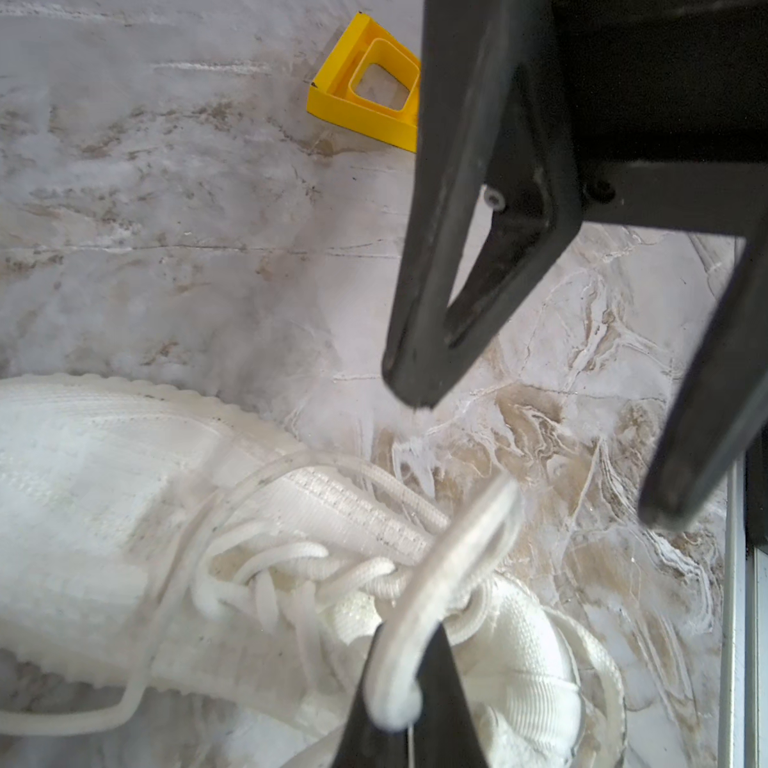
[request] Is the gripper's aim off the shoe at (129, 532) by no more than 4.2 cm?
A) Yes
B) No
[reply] B
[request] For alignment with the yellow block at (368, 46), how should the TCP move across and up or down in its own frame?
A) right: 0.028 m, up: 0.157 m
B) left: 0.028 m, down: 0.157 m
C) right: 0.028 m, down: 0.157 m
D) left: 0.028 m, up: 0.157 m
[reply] D
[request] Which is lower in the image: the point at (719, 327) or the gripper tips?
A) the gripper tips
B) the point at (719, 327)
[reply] A
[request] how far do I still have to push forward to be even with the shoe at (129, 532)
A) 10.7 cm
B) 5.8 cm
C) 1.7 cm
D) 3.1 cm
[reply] D
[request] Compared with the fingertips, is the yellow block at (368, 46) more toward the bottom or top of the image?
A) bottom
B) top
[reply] B
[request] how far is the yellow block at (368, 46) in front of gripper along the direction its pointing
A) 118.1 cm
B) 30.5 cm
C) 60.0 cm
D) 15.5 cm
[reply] B
